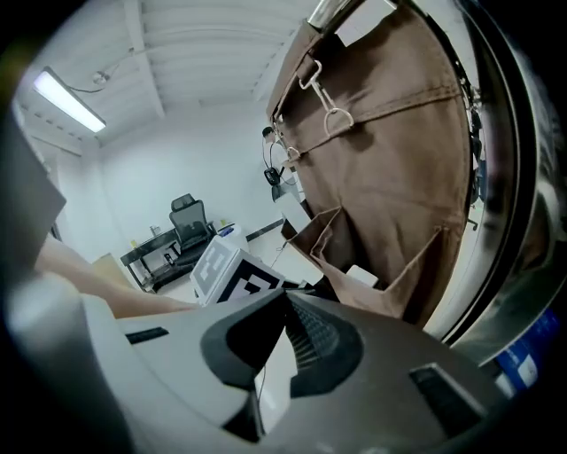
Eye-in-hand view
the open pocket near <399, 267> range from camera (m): 0.11
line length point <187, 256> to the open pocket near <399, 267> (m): 1.71
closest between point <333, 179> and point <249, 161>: point <333, 179>
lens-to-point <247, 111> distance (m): 2.01
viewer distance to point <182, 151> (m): 1.65
